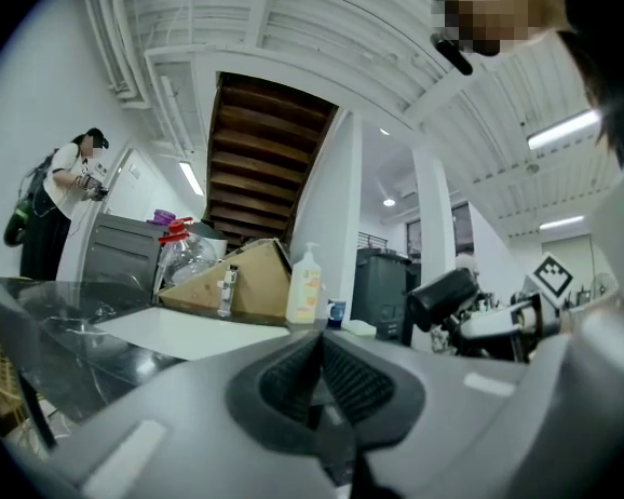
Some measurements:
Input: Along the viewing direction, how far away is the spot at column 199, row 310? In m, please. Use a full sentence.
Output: The depth of the spot at column 199, row 310 is 0.470 m.
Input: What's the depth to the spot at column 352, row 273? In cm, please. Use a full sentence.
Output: The spot at column 352, row 273 sits 103.5 cm from the camera.
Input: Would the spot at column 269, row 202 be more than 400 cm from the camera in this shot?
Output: no
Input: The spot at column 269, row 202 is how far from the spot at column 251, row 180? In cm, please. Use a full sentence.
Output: A straight line from the spot at column 251, row 180 to the spot at column 269, row 202 would be 43.2 cm long.
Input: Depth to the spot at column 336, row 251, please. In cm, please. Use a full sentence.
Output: In this image, the depth of the spot at column 336, row 251 is roughly 115.1 cm.
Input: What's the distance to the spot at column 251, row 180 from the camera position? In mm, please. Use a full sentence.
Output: From the viewpoint of this photo, the spot at column 251, row 180 is 2066 mm away.
